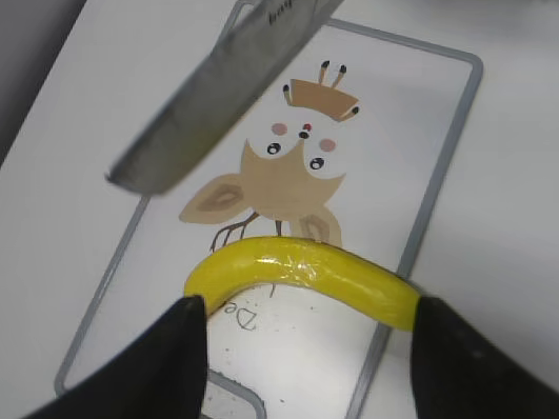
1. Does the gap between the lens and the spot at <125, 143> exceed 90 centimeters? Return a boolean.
false
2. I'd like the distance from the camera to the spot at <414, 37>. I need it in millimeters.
around 407 millimeters
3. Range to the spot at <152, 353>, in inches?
around 3.8 inches
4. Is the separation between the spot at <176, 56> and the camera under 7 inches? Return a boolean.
false
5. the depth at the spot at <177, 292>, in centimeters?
around 40.9 centimeters
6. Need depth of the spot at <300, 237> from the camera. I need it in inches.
around 15.4 inches
